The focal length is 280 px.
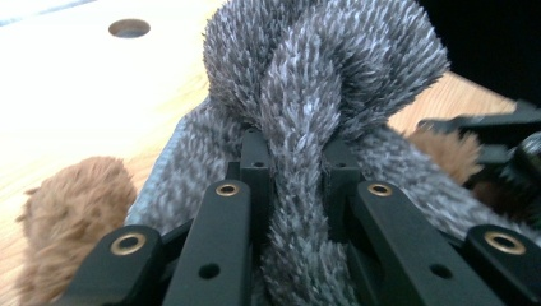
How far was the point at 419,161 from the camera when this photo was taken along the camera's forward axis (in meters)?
0.098

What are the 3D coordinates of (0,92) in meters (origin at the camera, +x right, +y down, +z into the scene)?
(-0.255, -0.057, 0.260)

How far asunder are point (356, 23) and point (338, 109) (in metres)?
0.028

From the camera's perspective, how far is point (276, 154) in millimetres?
88

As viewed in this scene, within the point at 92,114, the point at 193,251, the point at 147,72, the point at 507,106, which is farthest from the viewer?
the point at 507,106

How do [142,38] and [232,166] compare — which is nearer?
[232,166]

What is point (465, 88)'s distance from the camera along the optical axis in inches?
13.94

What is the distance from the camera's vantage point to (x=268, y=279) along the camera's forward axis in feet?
0.267

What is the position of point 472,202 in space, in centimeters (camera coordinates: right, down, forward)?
(6.4, 1.6, 8.8)

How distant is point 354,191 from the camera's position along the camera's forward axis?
0.268 ft

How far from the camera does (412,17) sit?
0.095 meters

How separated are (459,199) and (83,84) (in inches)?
12.83

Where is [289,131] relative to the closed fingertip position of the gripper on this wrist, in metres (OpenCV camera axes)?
(0.001, -0.002, -0.021)

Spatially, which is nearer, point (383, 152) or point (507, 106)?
point (383, 152)

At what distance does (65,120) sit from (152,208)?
21.2 cm

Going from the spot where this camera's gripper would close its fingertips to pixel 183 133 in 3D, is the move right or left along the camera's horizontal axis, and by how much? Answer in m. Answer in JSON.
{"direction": "left", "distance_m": 0.045}

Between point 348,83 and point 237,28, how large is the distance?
45 mm

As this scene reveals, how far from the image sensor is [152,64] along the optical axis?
31.1 cm

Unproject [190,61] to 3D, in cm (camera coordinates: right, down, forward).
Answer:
(-9.3, -10.7, 32.2)

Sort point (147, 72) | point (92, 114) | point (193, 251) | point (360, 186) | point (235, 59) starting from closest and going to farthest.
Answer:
1. point (193, 251)
2. point (360, 186)
3. point (235, 59)
4. point (92, 114)
5. point (147, 72)

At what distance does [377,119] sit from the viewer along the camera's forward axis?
104mm

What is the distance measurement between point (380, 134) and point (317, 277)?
63mm

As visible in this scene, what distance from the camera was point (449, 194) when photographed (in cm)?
8.9

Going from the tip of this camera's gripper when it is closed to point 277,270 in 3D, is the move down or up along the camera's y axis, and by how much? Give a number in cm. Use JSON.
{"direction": "down", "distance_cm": 3.9}

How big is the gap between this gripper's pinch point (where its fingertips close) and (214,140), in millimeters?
30

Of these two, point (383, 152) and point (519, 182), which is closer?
point (383, 152)

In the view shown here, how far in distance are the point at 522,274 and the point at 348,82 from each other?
6.8 centimetres
